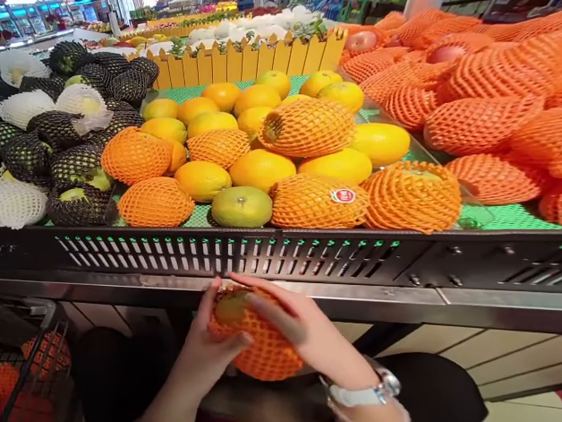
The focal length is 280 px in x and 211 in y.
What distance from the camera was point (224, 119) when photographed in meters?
0.487

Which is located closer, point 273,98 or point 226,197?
point 226,197

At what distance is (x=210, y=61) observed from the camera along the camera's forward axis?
0.690 m

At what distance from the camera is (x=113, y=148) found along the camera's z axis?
1.010 ft

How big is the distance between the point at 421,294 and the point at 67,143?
23.37 inches

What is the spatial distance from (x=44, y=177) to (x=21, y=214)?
10.0cm

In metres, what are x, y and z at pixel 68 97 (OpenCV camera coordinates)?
(-0.340, -0.259, 0.379)

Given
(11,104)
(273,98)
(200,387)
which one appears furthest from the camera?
(273,98)

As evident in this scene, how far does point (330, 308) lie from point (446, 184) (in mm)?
279

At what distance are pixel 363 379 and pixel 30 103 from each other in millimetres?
638

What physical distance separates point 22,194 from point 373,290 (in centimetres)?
52.9

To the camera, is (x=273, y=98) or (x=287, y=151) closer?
(x=287, y=151)

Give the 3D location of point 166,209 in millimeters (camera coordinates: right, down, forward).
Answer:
(-127, -2, 315)

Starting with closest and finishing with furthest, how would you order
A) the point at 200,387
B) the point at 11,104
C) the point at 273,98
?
the point at 200,387
the point at 11,104
the point at 273,98

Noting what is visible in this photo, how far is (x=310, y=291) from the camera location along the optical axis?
500 millimetres

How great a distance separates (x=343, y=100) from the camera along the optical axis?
0.544 metres

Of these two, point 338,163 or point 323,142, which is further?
point 338,163

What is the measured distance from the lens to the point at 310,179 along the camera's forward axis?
0.354 meters

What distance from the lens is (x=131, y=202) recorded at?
31.5 centimetres

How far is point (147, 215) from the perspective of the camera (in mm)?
310

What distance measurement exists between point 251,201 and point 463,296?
34.9 centimetres

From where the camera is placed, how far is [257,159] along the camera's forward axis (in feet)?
1.286

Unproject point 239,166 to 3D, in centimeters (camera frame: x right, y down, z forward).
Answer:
(-5.3, -8.1, 39.3)
